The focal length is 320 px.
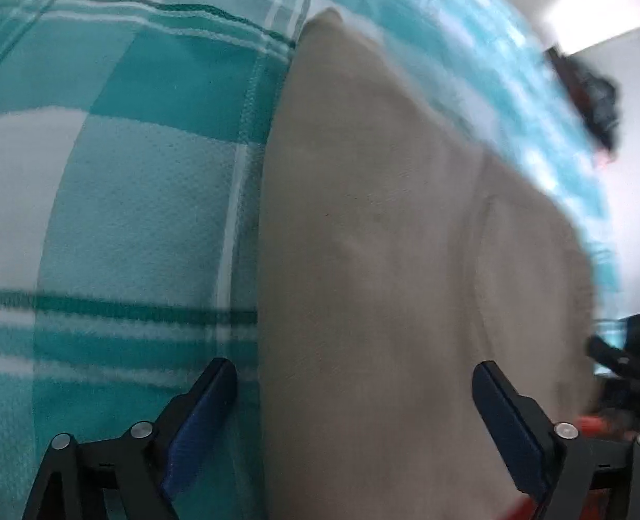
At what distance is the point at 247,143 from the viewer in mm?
136

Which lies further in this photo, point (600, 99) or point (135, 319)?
point (600, 99)

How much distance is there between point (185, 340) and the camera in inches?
3.84

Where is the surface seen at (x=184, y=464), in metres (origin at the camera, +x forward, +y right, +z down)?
(0.065, -0.036, 0.051)

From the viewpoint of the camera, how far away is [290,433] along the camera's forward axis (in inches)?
3.45

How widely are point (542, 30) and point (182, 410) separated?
3.52 meters

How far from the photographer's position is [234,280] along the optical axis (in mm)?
114

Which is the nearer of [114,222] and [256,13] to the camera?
[114,222]

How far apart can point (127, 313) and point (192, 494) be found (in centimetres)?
6.4

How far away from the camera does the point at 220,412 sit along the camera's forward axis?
0.09 m

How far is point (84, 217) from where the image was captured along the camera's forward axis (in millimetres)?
89

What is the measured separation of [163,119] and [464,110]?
0.27 m

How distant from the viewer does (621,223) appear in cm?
127.1

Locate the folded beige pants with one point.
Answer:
(398, 269)

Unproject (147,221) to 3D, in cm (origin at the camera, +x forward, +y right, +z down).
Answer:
(10.3, -6.2, -1.4)

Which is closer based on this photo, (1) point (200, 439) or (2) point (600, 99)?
(1) point (200, 439)

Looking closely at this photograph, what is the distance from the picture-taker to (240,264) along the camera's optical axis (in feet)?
0.38

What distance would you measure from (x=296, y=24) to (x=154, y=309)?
7.99 inches
